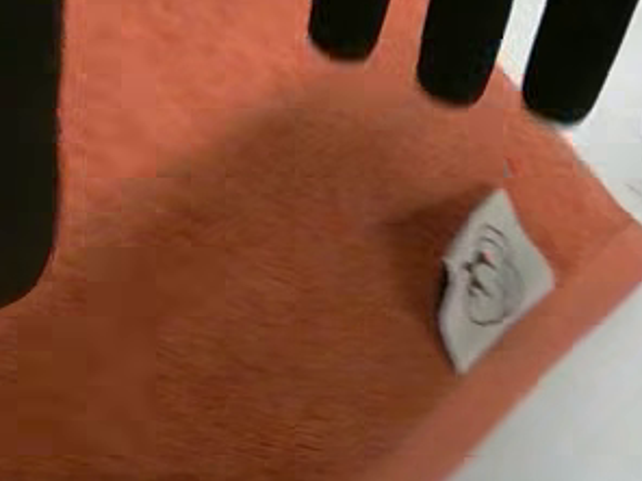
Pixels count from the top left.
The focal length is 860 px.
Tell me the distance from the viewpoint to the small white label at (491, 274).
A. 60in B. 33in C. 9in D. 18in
C
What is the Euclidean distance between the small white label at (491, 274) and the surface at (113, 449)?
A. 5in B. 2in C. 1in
A
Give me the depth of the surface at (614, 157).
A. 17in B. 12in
B
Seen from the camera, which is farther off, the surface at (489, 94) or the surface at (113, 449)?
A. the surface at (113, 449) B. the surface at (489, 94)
B
